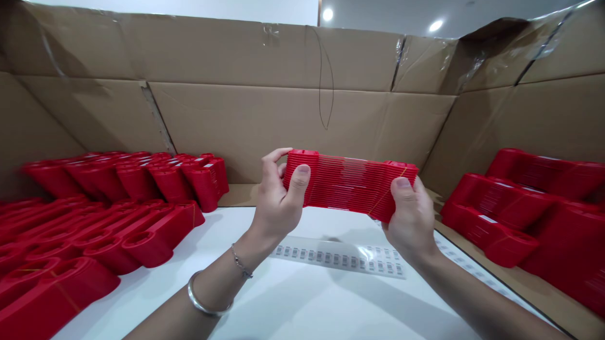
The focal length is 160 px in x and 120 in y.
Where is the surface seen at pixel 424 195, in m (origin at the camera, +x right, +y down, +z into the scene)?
(0.136, 0.039, 0.169)

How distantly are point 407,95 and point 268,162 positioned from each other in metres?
0.59

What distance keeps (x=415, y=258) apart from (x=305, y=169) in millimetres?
166

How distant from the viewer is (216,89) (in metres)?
0.46

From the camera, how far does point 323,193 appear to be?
0.18m

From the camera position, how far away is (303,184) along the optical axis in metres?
0.16

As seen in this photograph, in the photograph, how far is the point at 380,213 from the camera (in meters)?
0.18

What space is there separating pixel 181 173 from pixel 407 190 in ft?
1.60

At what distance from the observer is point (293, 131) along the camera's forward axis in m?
0.51

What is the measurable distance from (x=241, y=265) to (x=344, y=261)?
8.81 inches

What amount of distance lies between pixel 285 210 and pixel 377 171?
4.48 inches

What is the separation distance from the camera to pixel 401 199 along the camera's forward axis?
15.1 cm

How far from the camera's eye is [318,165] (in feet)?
0.58

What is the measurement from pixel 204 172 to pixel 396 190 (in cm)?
42.5

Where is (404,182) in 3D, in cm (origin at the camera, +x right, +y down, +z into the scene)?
(10.4, 1.7, 15.3)

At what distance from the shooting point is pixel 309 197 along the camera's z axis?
0.19 m

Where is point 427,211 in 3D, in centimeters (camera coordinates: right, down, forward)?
(13.2, 5.8, 15.9)

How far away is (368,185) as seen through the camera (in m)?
0.18
